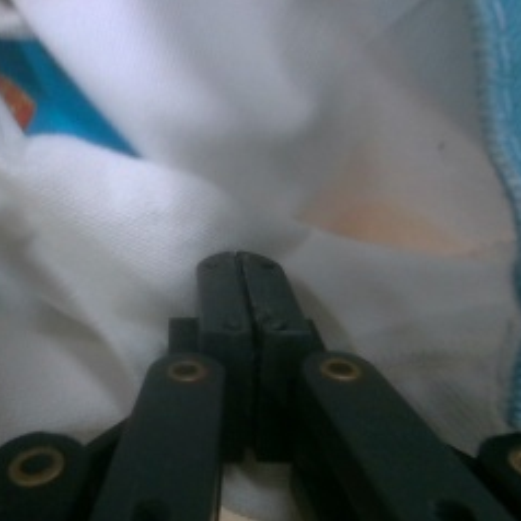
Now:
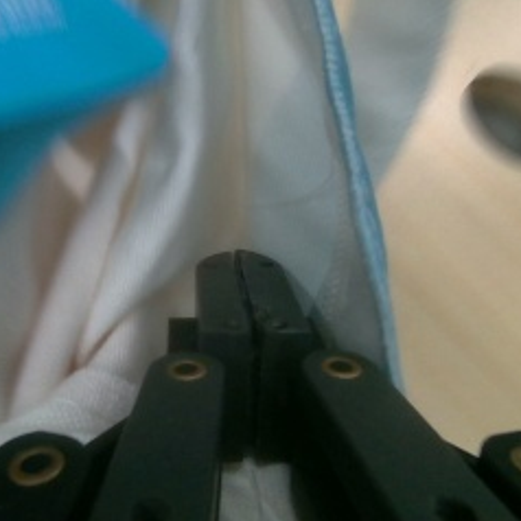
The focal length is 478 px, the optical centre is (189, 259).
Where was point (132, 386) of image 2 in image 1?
hidden
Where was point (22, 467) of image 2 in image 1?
on the gripper
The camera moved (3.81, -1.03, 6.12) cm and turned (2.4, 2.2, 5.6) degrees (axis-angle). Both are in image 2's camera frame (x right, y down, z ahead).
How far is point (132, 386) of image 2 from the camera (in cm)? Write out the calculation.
Match in image 1: hidden, so can't triangulate
Estimated depth: about 11.9 cm
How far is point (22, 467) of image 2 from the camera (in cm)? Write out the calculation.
Match in image 1: it moves with the camera, so can't triangulate
Estimated depth: about 5.6 cm
